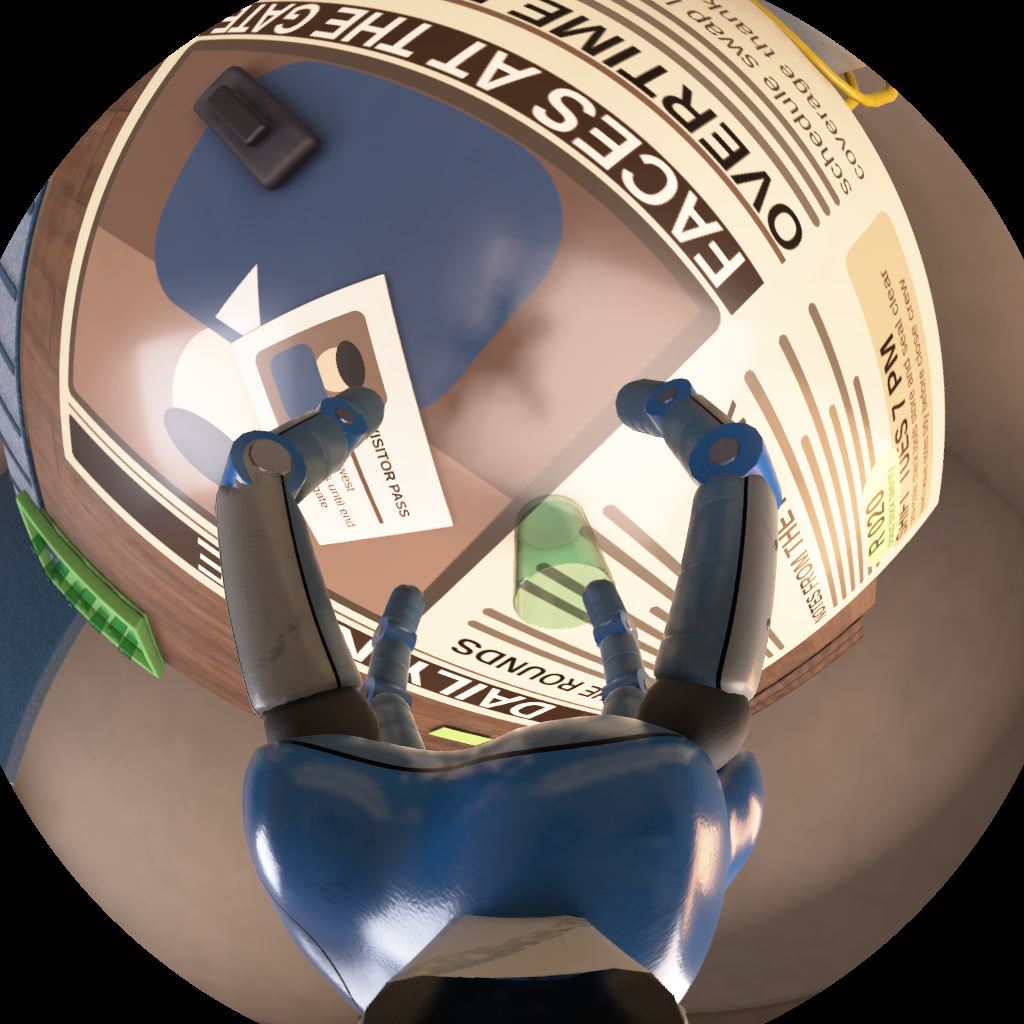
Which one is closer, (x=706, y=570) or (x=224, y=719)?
(x=706, y=570)

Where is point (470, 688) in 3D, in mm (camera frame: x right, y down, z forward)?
(-67, 287, 507)

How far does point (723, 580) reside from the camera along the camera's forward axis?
0.05 m

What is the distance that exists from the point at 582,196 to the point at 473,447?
0.21 meters

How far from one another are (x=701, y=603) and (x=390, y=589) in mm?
365

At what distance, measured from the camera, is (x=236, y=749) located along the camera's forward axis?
1234 mm

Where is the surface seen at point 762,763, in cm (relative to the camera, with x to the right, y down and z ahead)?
(150.8, 151.4, 128.0)

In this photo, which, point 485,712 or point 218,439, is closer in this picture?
point 218,439

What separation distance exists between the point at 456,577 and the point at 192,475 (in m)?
0.33

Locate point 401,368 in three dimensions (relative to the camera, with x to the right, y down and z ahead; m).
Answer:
(-0.081, -0.105, 0.227)

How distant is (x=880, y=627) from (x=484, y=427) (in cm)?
245.2

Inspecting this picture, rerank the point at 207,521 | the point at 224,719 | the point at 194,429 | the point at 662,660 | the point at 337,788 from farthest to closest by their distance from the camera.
the point at 224,719, the point at 207,521, the point at 194,429, the point at 662,660, the point at 337,788

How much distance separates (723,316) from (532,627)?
388 mm

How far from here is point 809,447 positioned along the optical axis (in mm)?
271

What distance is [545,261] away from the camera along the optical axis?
0.19m

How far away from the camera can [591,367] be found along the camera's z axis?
0.23 metres

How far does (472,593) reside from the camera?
0.37m

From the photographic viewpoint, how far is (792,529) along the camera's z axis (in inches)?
13.30

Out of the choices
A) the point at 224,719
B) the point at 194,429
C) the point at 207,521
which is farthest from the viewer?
the point at 224,719

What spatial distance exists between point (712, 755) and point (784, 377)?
33.8cm

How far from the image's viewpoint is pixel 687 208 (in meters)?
0.16

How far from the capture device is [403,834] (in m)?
0.02

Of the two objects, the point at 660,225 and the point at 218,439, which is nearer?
the point at 660,225
